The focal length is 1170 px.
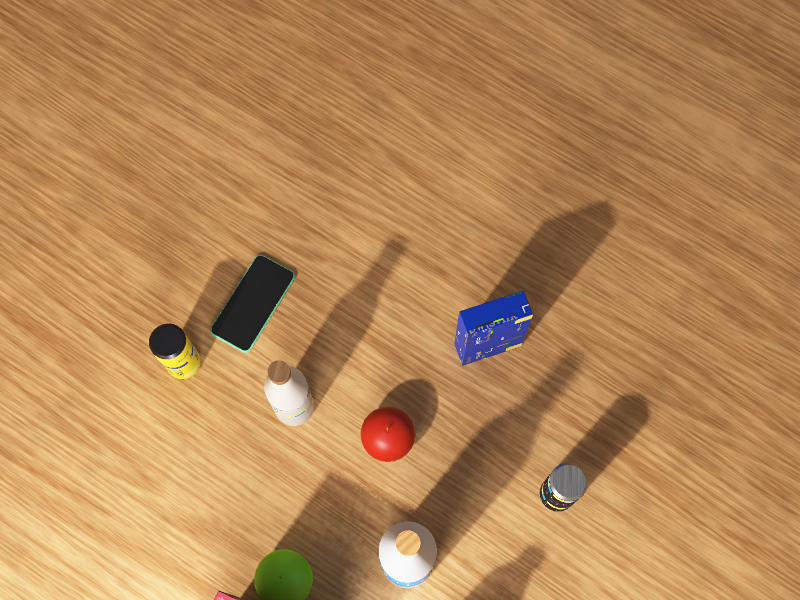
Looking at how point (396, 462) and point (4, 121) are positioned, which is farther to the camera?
point (4, 121)

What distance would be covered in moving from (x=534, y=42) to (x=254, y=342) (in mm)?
684

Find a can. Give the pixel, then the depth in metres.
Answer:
[563,487], 1.600 metres

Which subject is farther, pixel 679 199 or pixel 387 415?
pixel 679 199

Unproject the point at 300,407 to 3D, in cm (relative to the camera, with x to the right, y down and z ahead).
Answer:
(-14.1, 15.3, 166.2)

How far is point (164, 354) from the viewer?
165.7 centimetres

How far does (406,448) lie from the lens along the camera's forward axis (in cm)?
169.7

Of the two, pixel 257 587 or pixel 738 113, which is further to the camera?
pixel 738 113

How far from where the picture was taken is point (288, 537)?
1.714 m

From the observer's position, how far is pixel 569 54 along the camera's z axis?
194.1 centimetres

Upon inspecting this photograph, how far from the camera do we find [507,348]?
5.827ft

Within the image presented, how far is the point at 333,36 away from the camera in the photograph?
6.405 ft

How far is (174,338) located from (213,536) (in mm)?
300

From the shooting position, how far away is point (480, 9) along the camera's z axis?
1966 millimetres

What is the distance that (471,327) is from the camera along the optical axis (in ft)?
5.312

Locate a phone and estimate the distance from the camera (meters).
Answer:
[252, 303], 1.810 meters

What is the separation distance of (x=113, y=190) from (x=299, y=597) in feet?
2.340

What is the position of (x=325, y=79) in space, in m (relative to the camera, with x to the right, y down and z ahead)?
(-0.123, -0.364, 1.929)

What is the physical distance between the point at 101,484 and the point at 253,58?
73.3 centimetres
